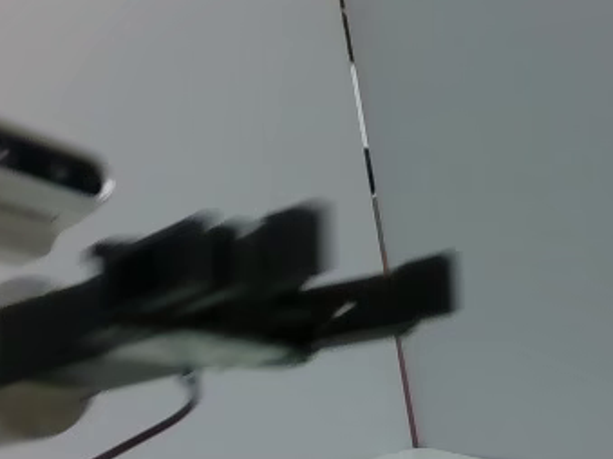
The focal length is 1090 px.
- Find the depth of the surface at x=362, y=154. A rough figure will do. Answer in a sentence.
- The surface at x=362, y=154 appears at a camera distance of 960 mm.
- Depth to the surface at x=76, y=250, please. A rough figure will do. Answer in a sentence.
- Relative to the camera, the surface at x=76, y=250 sits at a depth of 861 mm.
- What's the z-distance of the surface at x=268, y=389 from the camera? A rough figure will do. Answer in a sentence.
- From the look of it, the surface at x=268, y=389 is 921 mm from the camera.
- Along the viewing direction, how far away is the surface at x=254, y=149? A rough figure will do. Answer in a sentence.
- The camera depth at the surface at x=254, y=149 is 920 mm.
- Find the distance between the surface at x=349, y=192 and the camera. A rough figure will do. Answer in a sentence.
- In camera coordinates, the surface at x=349, y=192 has a depth of 955 mm.
